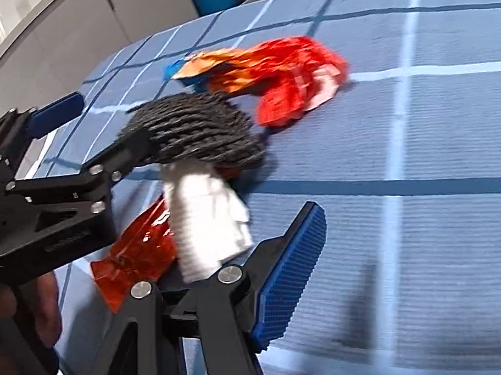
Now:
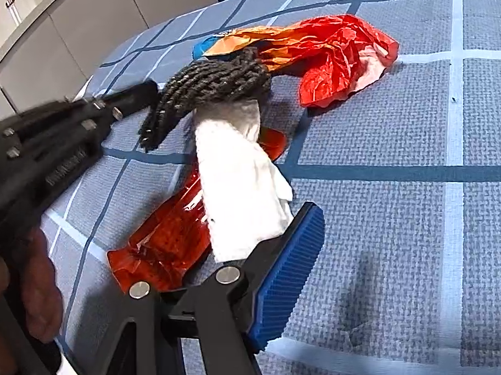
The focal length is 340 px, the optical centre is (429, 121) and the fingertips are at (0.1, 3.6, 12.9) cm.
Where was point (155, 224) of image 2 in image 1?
[131, 236]
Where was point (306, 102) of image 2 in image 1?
[264, 121]
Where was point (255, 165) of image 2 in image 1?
[211, 191]
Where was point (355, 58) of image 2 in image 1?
[310, 78]
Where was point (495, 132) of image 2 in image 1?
[436, 147]
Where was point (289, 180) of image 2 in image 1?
[246, 197]
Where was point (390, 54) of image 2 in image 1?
[342, 72]
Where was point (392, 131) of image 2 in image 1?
[340, 147]
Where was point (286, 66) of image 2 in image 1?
[248, 87]
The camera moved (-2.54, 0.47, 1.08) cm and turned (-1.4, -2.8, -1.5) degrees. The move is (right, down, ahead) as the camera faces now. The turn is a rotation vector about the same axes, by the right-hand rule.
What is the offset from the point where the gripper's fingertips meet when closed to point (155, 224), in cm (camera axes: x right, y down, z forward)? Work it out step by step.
In image 1: (131, 236)
Lens distortion: too large to triangulate
Estimated depth ≈ 15.7 cm
Right of the camera ≈ -17.5 cm
Down from the camera ≈ 6.6 cm
Offset = (right, down, depth) - fingertips = (-17.5, 6.6, 15.7) - (0.1, 3.6, 12.9) = (-17.6, 3.0, 2.8) cm
Between the fingers? no
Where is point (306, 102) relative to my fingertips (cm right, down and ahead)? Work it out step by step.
In image 1: (264, 121)
Lens distortion: too large to triangulate
Estimated depth ≈ 22.3 cm
Right of the camera ≈ -8.4 cm
Down from the camera ≈ -1.3 cm
Offset = (right, down, depth) - fingertips = (-8.4, -1.3, 22.3) - (0.1, 3.6, 12.9) = (-8.5, -4.9, 9.4) cm
Between the fingers? no
